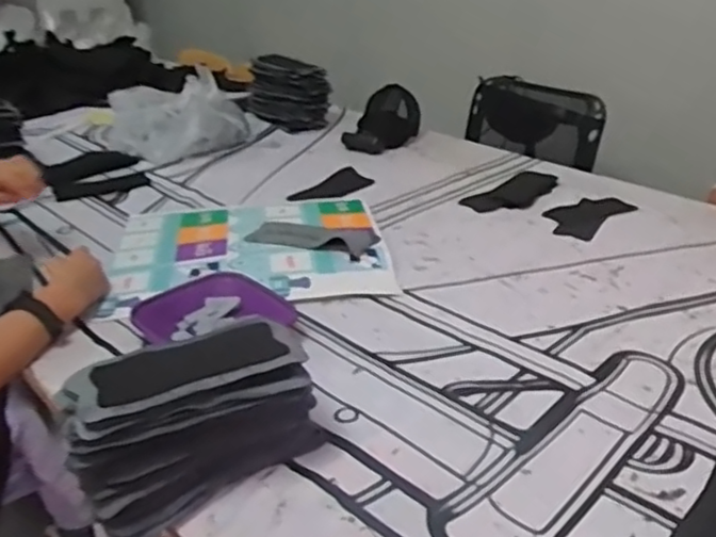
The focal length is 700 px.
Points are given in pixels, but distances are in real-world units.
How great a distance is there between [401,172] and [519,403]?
87.7 centimetres

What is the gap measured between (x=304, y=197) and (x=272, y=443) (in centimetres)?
81.0

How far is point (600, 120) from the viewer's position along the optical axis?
224.9cm

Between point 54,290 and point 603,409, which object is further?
point 54,290

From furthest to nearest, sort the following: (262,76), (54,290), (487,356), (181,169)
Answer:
(262,76), (181,169), (54,290), (487,356)

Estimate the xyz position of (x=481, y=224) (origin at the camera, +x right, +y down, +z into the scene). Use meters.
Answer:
(0.237, -0.085, 1.354)

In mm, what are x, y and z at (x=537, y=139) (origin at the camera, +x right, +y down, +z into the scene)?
(615, -444, 2409)

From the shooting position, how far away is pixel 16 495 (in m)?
1.365

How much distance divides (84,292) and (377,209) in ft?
1.904

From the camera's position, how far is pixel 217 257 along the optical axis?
1233 millimetres

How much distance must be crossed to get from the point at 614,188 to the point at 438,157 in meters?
0.424

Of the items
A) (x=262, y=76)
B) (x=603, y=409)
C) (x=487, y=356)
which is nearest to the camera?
(x=603, y=409)

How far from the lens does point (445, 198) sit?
4.856ft

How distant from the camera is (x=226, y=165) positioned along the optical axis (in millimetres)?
1750

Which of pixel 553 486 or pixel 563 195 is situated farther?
pixel 563 195

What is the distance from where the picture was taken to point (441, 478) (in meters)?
0.762

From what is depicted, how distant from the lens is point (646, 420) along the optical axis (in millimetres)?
837

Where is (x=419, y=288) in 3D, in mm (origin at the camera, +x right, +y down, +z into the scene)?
(99, 31, 1134)

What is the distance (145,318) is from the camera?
3.357ft

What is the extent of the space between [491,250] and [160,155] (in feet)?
3.015

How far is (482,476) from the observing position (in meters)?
0.760

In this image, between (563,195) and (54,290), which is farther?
(563,195)

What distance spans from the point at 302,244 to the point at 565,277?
0.451 metres
